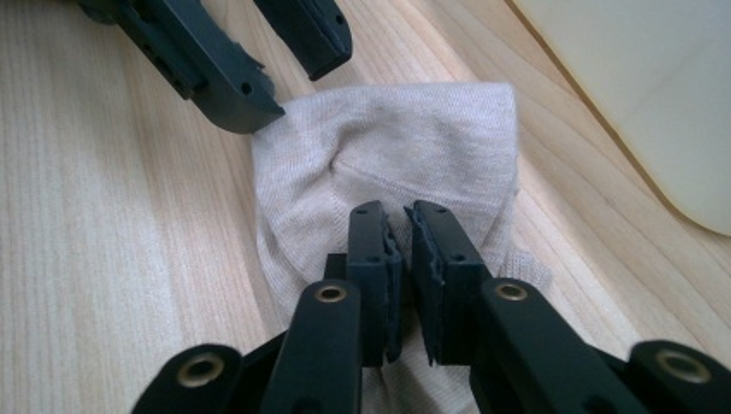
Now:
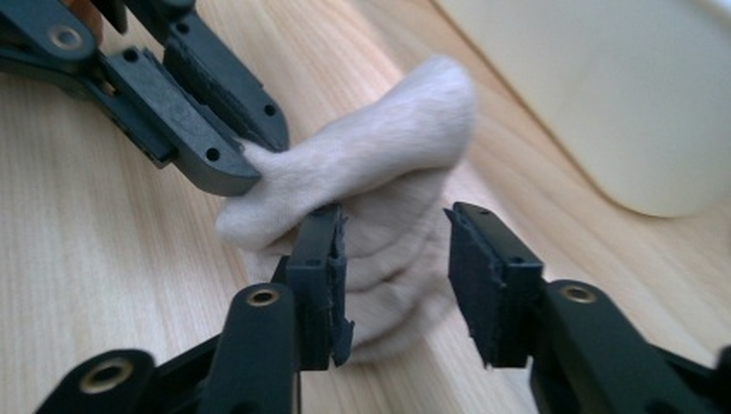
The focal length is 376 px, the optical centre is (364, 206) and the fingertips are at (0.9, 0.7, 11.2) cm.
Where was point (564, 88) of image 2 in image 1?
[645, 85]
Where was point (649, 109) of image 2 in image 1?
out of view
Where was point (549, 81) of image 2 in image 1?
[625, 76]
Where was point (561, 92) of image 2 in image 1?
[639, 89]
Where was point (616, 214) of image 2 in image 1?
[684, 230]
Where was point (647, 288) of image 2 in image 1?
[717, 315]
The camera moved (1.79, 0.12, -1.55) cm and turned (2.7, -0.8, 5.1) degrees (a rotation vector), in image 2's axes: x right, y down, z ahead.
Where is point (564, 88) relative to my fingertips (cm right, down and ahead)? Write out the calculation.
Same point in image 1: (645, 85)
Lens distortion: small
Without the rotation = (645, 85) rotated by (-2.7, 0.8, -5.1) degrees = (638, 79)
Parallax in x = 638 - 564 = 74 px
Pixels from centre = 638 - 364 = 274 px
Depth = (focal length * move right - pixels from centre * move ahead) / parallax = (376 * 1.79 - 274 * (-1.55)) / 74 = (673.04 - (-424.7)) / 74 = 1097.74 / 74 = 14.8 cm
Right of the camera = (x - centre x) * depth / focal length = (564 - 364) * 14.8 / 376 = 7.9 cm
Down from the camera = (y - centre y) * depth / focal length = (88 - 206) * 14.8 / 376 = -4.6 cm
Offset = (right, down, depth) - fingertips = (7.9, -4.6, 14.8) - (0.9, 0.7, 11.2) = (7.0, -5.3, 3.6) cm
Between the fingers? no
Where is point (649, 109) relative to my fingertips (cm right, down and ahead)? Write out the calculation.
Same point in image 1: out of view, so can't triangulate
Estimated depth ≈ 11.9 cm
Right of the camera = (x - centre x) * depth / focal length = (649 - 364) * 11.9 / 376 = 9.0 cm
Down from the camera = (y - centre y) * depth / focal length = (109 - 206) * 11.9 / 376 = -3.1 cm
Offset = (right, down, depth) - fingertips = (9.0, -3.1, 11.9) - (0.9, 0.7, 11.2) = (8.1, -3.8, 0.7) cm
Between the fingers? no
